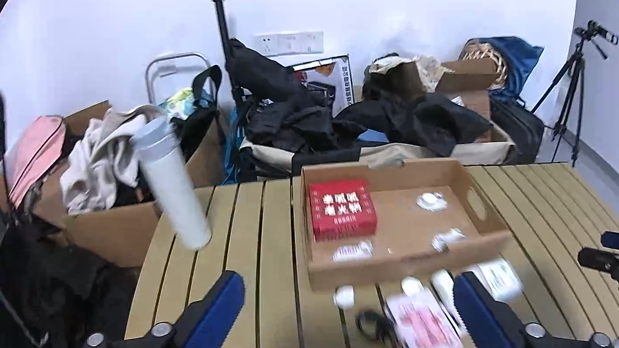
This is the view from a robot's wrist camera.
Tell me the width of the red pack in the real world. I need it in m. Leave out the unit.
0.102

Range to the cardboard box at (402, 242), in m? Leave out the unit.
0.435

